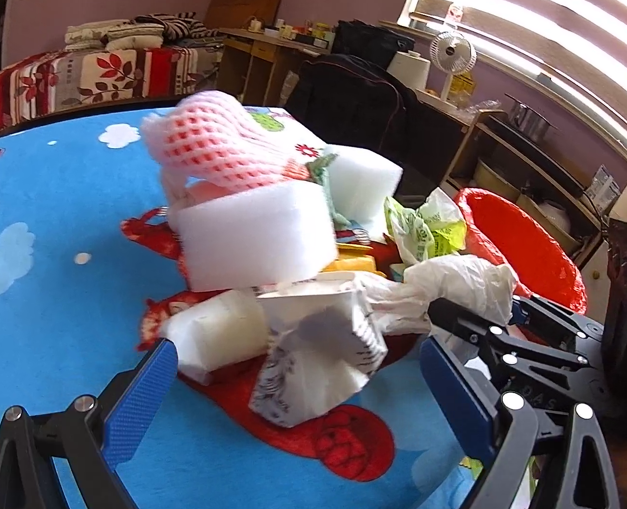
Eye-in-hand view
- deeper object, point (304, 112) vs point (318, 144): point (304, 112)
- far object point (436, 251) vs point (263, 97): point (263, 97)
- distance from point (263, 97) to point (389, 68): 89.4 cm
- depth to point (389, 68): 93.1 cm
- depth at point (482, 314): 16.4 cm
